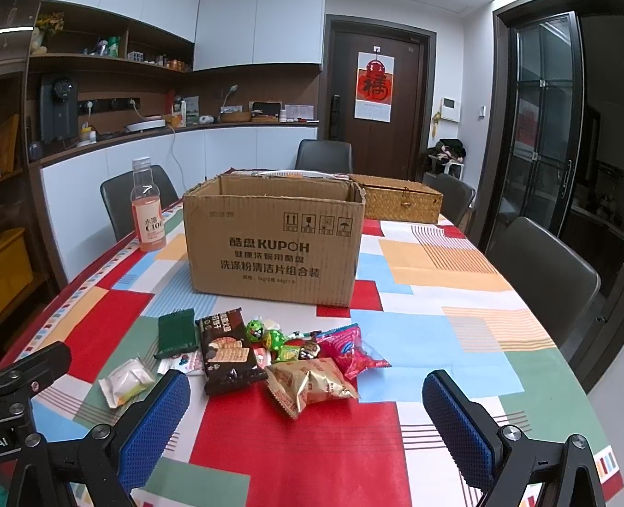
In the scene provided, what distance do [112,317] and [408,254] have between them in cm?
55.5

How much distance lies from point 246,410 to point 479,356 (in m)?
0.297

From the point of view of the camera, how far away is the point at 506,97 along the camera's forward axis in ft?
4.783

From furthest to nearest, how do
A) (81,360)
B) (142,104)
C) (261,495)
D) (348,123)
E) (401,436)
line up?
(348,123) → (142,104) → (81,360) → (401,436) → (261,495)

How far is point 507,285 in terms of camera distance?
47.9 centimetres

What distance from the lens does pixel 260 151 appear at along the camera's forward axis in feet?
6.911

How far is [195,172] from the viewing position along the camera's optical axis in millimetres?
1954

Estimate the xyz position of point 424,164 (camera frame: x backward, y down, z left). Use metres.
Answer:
(-2.363, -0.825, -1.014)

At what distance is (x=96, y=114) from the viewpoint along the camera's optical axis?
122.4cm

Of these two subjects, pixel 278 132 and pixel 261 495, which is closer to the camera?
pixel 261 495

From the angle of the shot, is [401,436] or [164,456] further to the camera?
[401,436]

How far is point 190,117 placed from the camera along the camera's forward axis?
2157 millimetres

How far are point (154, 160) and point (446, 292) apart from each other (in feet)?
5.229

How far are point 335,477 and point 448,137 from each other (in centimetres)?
269.9

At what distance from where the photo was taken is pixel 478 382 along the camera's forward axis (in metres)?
0.270

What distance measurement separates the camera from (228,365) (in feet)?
0.822

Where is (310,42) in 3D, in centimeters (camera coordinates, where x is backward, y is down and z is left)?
(-170.5, -159.9, 0.1)
